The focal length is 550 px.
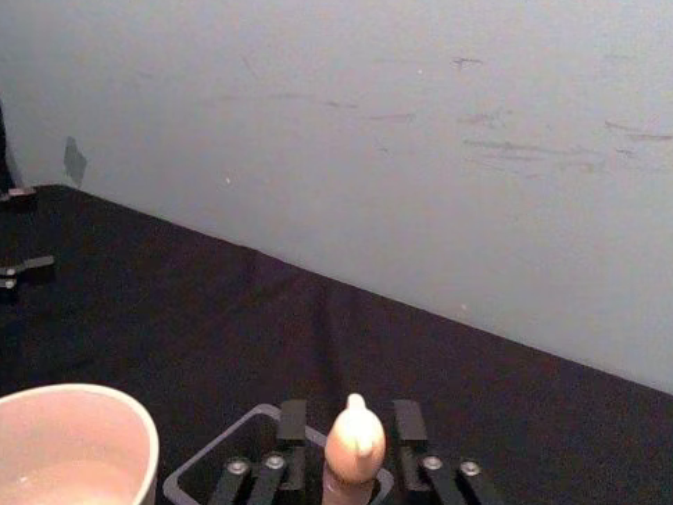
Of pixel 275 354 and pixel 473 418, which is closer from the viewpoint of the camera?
pixel 473 418

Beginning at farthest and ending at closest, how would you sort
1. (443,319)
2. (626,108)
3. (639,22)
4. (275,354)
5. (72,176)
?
(72,176)
(443,319)
(275,354)
(626,108)
(639,22)

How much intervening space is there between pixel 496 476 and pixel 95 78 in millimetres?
641

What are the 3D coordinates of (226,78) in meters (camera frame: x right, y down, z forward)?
(-0.110, -0.175, 0.544)

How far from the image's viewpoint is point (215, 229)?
2.138 ft

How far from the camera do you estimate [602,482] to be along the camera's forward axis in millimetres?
328

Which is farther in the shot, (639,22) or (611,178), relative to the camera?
(611,178)

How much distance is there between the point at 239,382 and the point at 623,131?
0.319 m

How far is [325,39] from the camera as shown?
459 mm

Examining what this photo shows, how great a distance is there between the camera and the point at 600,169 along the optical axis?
37.1 cm

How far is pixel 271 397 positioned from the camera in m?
0.398

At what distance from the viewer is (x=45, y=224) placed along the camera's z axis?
2.307 ft

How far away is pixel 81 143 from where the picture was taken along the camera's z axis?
0.765 metres

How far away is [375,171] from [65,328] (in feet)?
1.015

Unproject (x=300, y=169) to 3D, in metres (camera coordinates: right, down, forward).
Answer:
(-0.035, -0.081, 0.534)

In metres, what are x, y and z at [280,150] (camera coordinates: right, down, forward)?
(-0.055, -0.101, 0.539)

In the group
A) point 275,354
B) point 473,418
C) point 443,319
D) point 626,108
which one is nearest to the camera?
point 626,108

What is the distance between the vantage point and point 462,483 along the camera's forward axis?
0.435ft

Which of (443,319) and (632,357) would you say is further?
(443,319)

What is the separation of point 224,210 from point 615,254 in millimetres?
409

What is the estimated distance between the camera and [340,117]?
0.482 metres

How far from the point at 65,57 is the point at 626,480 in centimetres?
75.6

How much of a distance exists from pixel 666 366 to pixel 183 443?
13.56 inches
